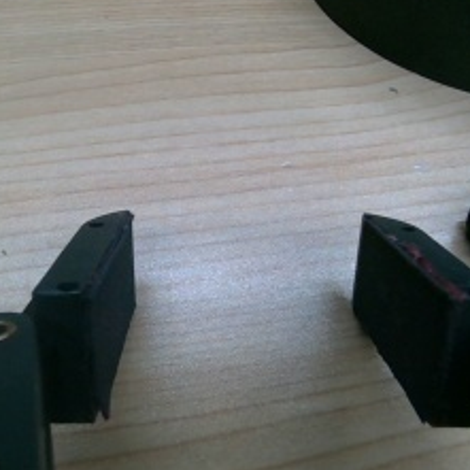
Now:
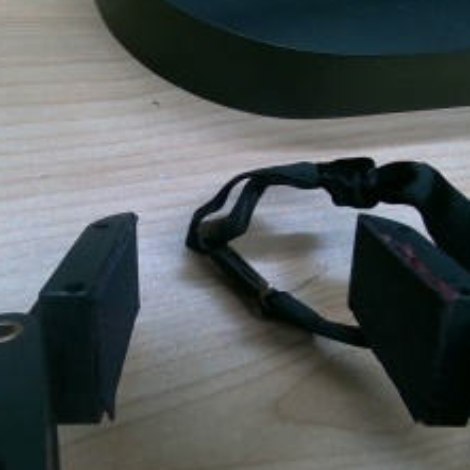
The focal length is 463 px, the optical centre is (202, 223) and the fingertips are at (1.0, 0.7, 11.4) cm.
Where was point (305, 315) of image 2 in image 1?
out of view
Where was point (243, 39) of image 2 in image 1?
out of view
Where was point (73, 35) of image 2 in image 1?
[290, 21]
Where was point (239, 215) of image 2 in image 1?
out of view
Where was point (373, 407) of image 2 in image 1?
out of view
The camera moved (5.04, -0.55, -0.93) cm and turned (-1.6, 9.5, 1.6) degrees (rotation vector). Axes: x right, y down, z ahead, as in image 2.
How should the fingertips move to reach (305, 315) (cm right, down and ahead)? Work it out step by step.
In image 1: out of view, so can't triangulate
Estimated depth ≈ 11.9 cm
Right of the camera = (x - centre x) * depth / focal length = (305 - 202) * 11.9 / 463 = 2.6 cm
Down from the camera = (y - centre y) * depth / focal length = (315 - 223) * 11.9 / 463 = 2.4 cm
Offset = (right, down, depth) - fingertips = (2.6, 2.4, 11.9) - (1.0, 0.7, 11.4) = (1.6, 1.7, 0.5) cm
Between the fingers? maybe
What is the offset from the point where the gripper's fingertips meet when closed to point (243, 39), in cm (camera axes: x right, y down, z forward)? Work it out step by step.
In image 1: out of view, so can't triangulate
Estimated depth ≈ 13.8 cm
Right of the camera = (x - centre x) * depth / focal length = (243 - 202) * 13.8 / 463 = 1.2 cm
Down from the camera = (y - centre y) * depth / focal length = (39 - 223) * 13.8 / 463 = -5.5 cm
Offset = (right, down, depth) - fingertips = (1.2, -5.5, 13.8) - (1.0, 0.7, 11.4) = (0.2, -6.2, 2.4) cm
Between the fingers? no
